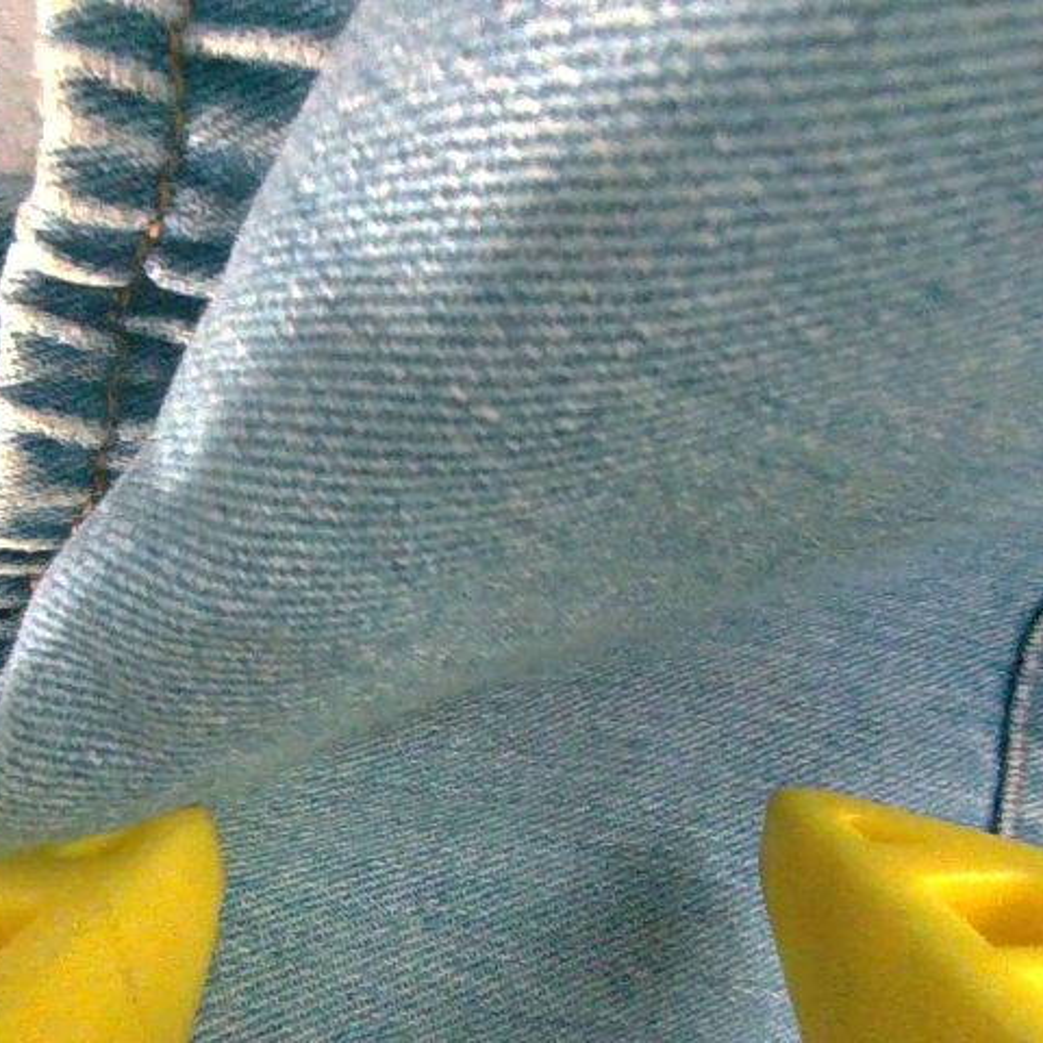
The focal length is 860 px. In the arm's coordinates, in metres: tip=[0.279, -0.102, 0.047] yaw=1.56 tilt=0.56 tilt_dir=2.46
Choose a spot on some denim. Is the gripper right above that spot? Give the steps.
Denim: at (553, 429)
Going straight down, the gripper lands at: (429, 795)
Gap right in the image ≈ -0.002 m
Gap up in the image ≈ 0.043 m
Image right, in the arm's axes = (cos(yaw), sin(yaw)) = (cos(1.56), sin(1.56)) = (0.011, 1.000)
Image up, in the arm's axes = (-sin(yaw), cos(yaw)) = (-1.000, 0.011)
Move = gap right × image right + gap up × image up = -0.002 × (0.011, 1.000) + 0.043 × (-1.000, 0.011) = (-0.043, -0.002) m
New position = tip + move = (0.279, -0.102) + (-0.043, -0.002) = (0.236, -0.104) m
Length of the move = √((-0.043)² + (-0.002)²) = 0.043 m
Lined up (within 0.02 m)? 0.043 ≥ 0.02, so no
